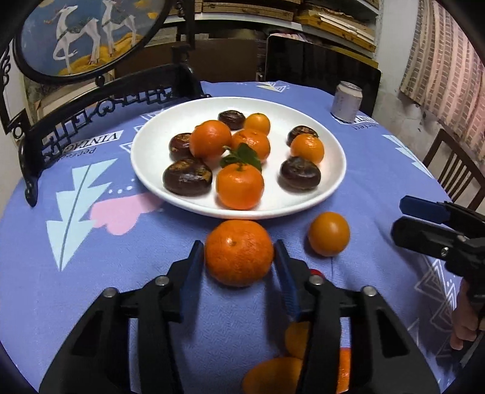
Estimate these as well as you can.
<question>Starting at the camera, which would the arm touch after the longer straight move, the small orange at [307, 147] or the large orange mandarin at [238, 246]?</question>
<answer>the small orange</answer>
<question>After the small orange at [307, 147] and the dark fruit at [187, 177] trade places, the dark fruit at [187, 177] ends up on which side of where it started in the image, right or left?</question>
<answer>right</answer>
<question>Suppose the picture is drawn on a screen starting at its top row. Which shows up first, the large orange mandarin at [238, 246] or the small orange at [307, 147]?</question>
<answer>the small orange</answer>
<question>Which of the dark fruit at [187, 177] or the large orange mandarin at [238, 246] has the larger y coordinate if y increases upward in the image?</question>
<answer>the dark fruit</answer>
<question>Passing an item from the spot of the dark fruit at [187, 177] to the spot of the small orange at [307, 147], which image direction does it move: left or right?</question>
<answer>right</answer>
